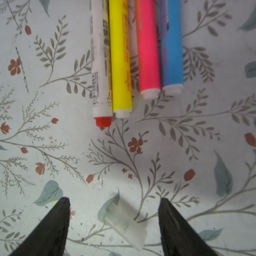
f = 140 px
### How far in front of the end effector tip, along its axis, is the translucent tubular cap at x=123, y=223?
14 millimetres

